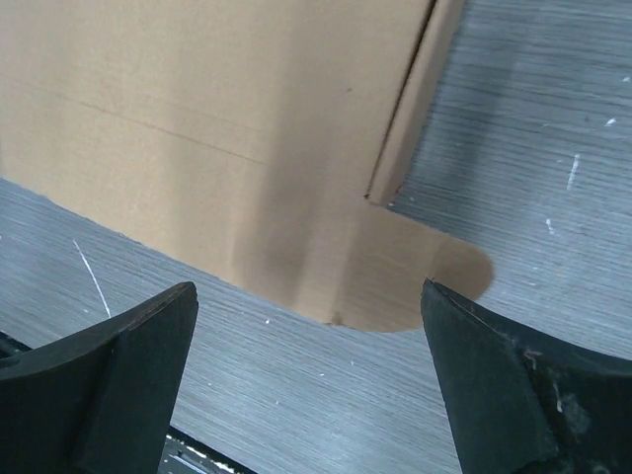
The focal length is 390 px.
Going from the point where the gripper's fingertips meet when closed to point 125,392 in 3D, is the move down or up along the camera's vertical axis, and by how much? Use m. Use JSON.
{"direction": "down", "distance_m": 0.019}

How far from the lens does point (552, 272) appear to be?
191 millimetres

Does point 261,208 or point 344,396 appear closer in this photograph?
point 261,208

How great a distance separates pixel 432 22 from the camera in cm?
13.2

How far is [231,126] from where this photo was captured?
164 millimetres

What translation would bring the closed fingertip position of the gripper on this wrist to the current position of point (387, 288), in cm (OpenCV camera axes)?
(3.3, 0.1, 0.6)

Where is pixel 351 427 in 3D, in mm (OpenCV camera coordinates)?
(27, 122, 254)

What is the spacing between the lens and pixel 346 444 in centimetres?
25.9

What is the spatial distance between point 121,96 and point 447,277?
0.544ft

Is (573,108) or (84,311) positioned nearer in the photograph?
(573,108)

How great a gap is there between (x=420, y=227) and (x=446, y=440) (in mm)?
158

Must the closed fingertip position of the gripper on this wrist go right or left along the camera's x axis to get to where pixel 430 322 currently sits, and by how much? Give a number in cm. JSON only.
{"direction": "right", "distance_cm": 4.5}

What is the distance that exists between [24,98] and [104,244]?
4.78 inches

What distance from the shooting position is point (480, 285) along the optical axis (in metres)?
0.14

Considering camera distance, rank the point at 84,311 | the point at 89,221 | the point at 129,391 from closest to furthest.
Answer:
the point at 129,391 < the point at 89,221 < the point at 84,311

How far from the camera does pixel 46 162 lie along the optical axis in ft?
0.68

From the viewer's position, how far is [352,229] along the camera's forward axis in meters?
0.15

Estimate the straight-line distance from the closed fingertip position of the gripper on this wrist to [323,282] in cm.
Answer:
1.7

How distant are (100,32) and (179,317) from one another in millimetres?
140

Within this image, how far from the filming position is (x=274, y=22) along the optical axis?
14.9cm

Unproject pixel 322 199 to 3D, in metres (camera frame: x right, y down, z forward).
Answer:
(0.005, -0.017, 0.157)

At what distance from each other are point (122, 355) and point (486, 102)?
185mm

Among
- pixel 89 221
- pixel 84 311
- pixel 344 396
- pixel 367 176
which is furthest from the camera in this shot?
pixel 84 311

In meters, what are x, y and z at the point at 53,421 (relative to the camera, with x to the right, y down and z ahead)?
(-0.046, 0.032, 0.068)

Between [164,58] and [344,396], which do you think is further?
[344,396]

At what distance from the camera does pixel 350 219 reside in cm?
15.4

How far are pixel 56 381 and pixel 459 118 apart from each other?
7.50 inches
